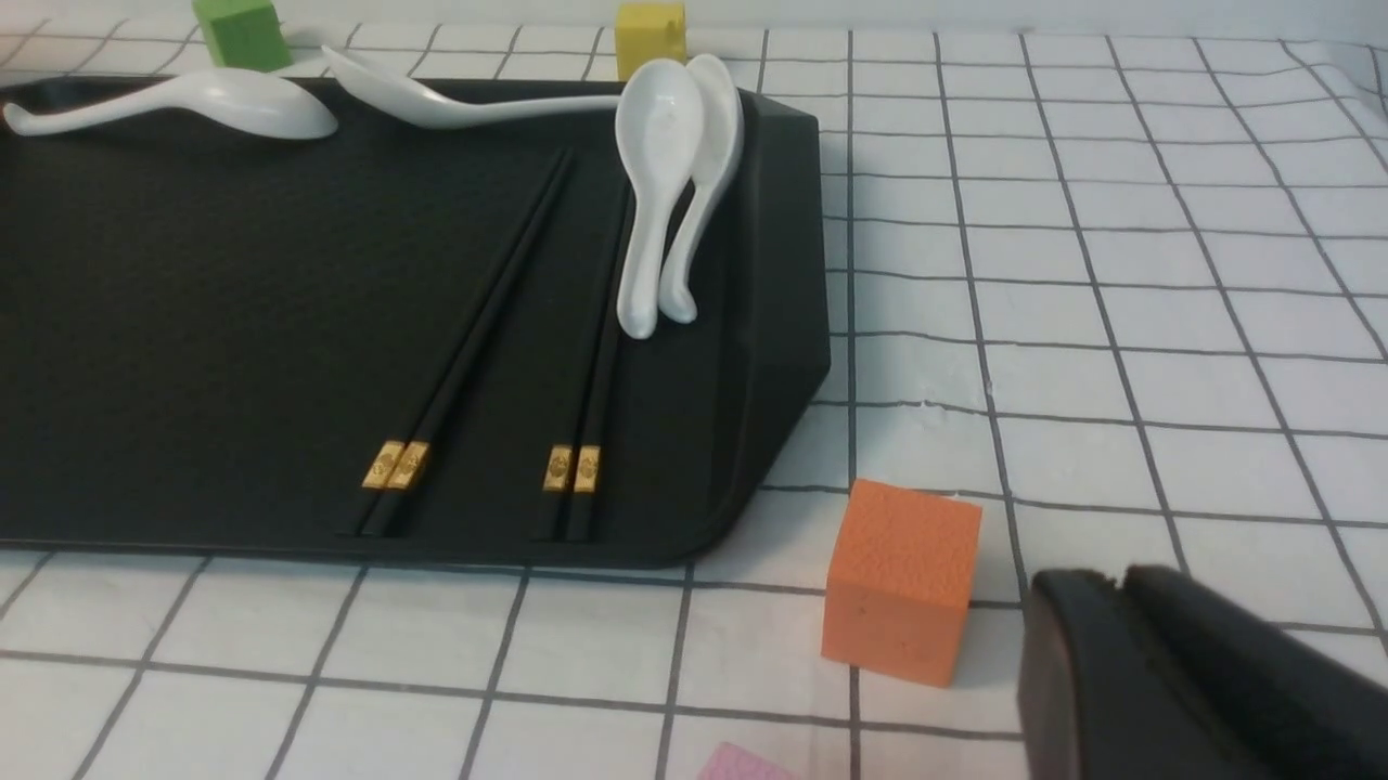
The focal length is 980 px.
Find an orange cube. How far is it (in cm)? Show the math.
Location: (901, 581)
Opposite edges: (880, 673), (920, 492)
Apparent size = √((920 - 880)² + (673 - 492)²) = 185 px
Real size ≈ 4.6 cm
Depth = focal length × real size / apparent size = 980 × 4.6 / 185 = 24.4 cm
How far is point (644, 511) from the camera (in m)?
0.289
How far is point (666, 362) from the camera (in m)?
0.338
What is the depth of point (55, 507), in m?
0.294
